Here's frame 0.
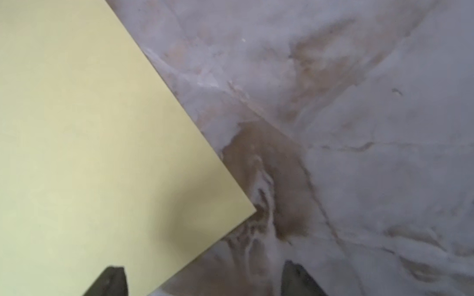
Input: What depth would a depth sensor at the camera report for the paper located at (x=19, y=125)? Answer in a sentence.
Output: The paper located at (x=19, y=125) lies at roughly 111 mm from the camera.
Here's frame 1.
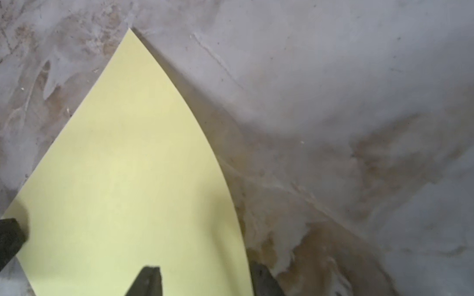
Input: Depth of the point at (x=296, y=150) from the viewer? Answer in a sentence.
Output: Seen from the camera, the point at (x=296, y=150) lies at a depth of 120 mm.
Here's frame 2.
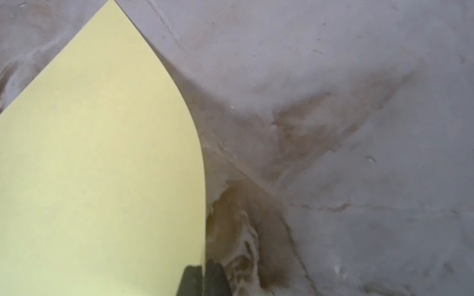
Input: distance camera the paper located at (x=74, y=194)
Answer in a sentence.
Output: In this image, the depth of the paper located at (x=74, y=194) is roughly 129 mm.
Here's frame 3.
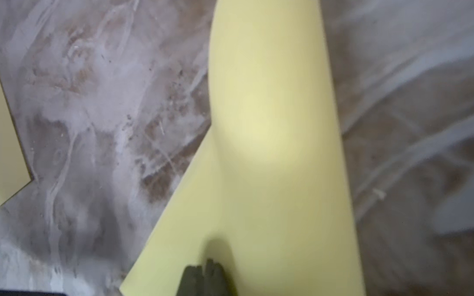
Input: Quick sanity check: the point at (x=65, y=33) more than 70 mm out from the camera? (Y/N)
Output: Y
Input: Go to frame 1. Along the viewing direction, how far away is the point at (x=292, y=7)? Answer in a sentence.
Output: The z-distance from the camera to the point at (x=292, y=7) is 117 mm.
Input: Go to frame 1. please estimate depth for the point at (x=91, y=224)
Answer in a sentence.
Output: The point at (x=91, y=224) is at a depth of 152 mm.
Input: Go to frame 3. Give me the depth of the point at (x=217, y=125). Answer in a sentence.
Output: The estimated depth of the point at (x=217, y=125) from the camera is 91 mm.
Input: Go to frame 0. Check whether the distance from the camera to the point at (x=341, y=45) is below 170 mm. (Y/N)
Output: Y
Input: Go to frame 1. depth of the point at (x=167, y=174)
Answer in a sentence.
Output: The z-distance from the camera to the point at (x=167, y=174) is 136 mm.
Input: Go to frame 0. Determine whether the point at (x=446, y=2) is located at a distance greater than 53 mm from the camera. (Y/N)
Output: Y
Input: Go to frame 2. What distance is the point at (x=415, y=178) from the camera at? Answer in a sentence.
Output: The point at (x=415, y=178) has a depth from the camera of 122 mm.
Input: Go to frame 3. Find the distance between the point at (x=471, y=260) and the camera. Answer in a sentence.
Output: Seen from the camera, the point at (x=471, y=260) lies at a depth of 72 mm.
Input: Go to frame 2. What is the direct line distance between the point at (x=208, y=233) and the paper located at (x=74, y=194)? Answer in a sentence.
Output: The real-world distance between the point at (x=208, y=233) and the paper located at (x=74, y=194) is approximately 64 mm.
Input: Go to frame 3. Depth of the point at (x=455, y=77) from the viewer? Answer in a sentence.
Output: From the lens, the point at (x=455, y=77) is about 66 mm away.
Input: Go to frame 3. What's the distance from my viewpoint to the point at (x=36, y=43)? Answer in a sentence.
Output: From the lens, the point at (x=36, y=43) is about 125 mm away.
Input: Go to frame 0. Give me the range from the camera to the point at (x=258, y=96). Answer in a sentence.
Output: The camera is separated from the point at (x=258, y=96) by 110 mm.
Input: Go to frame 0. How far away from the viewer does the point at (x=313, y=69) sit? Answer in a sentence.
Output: The distance from the camera to the point at (x=313, y=69) is 109 mm.
